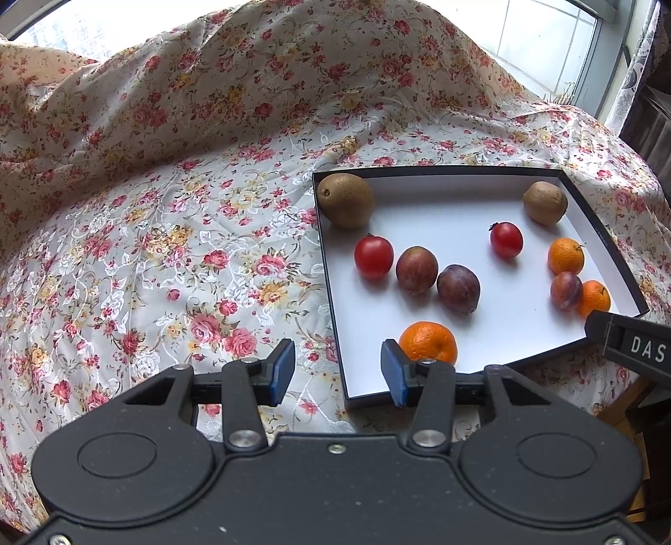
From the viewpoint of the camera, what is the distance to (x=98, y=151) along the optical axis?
328 mm

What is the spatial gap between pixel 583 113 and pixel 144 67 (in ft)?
2.686

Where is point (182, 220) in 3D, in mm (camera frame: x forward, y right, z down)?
(314, -173, -59)

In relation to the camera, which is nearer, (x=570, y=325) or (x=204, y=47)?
(x=570, y=325)

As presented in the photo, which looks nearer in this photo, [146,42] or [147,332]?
[147,332]

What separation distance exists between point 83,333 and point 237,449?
29.2 centimetres

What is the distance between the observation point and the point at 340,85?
39.1 cm

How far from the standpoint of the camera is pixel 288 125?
405 mm

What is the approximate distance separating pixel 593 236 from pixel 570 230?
3.5cm

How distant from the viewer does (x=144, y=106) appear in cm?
32.8

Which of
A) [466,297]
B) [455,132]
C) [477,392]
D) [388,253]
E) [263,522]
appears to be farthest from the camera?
[455,132]

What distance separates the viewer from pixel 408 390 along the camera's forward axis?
95 millimetres

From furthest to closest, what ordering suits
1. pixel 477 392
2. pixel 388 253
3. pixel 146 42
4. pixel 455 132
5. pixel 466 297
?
pixel 455 132 > pixel 146 42 > pixel 388 253 > pixel 466 297 > pixel 477 392

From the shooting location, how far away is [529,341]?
23.5 centimetres

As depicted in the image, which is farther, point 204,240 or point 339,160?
point 339,160

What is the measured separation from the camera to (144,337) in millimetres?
235

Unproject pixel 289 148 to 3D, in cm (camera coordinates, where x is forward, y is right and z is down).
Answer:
(39.2, -6.6, -16.7)

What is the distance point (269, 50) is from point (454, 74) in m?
0.308

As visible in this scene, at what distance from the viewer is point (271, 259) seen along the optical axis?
28.6cm

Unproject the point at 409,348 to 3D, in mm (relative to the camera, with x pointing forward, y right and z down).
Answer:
(205, 48, 51)

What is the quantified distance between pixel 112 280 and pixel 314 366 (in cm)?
23.5

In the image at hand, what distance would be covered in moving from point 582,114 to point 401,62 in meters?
0.434

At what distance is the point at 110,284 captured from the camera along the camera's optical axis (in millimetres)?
267
